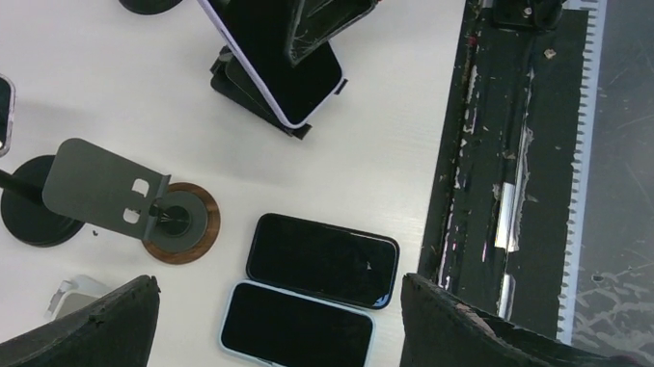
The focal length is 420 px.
Would turning the camera to the left make the low black stand at pixel (42, 228) drift toward the edge of the frame? Answer: No.
To hold on to the low black stand at pixel (42, 228) for as long as possible while panning, which way should the camera go, left or right? Answer: Left.
Placing a thin print of this photo face down on a lightbox and looking down through the paper, which side would the phone stand at pixel (104, 190) appear on: right or left? Answer: Right.
